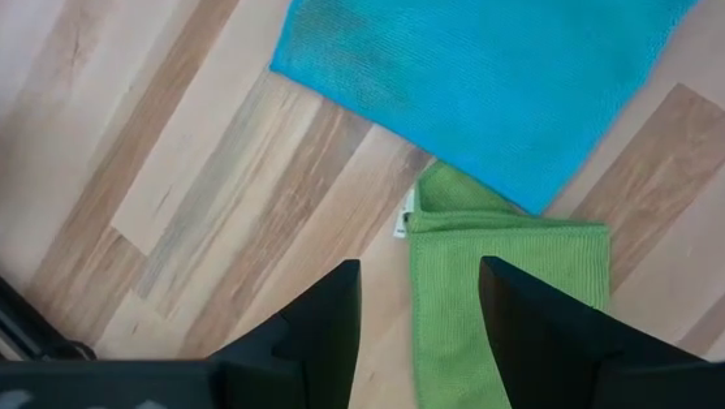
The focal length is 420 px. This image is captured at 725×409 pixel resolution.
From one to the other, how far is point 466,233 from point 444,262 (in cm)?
2.1

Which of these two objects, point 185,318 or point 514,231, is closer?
point 514,231

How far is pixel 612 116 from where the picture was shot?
0.768 feet

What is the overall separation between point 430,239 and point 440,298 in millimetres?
37

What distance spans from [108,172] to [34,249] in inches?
3.95

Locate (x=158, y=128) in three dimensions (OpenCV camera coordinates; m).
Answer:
(-0.152, -0.057, 0.319)

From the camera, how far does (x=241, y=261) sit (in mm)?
306

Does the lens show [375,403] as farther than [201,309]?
No

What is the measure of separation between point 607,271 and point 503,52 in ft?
0.455

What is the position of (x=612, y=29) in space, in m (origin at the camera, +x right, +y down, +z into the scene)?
(0.141, -0.099, 0.230)

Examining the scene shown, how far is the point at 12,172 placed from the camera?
0.360 metres

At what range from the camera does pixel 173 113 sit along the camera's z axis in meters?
0.315

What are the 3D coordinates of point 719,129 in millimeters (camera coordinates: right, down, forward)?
(196, -41, 221)

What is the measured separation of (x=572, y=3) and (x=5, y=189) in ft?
1.480

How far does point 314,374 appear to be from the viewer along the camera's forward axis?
63mm

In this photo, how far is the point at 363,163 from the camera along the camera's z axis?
0.910ft

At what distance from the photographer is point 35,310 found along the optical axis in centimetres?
35.9

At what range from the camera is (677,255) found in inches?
9.04

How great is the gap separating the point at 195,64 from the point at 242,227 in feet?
0.403

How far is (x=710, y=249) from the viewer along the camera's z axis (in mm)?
225

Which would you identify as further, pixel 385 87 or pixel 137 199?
pixel 137 199

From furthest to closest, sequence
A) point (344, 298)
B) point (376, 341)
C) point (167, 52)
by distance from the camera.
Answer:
point (167, 52) → point (376, 341) → point (344, 298)

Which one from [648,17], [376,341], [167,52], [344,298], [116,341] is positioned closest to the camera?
[344,298]
